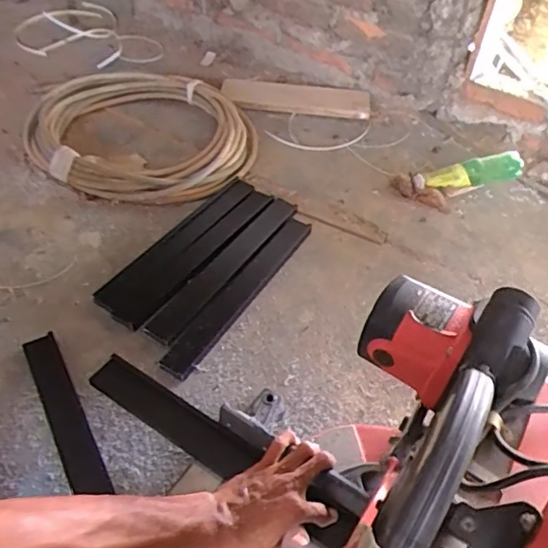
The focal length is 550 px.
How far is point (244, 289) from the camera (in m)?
0.908
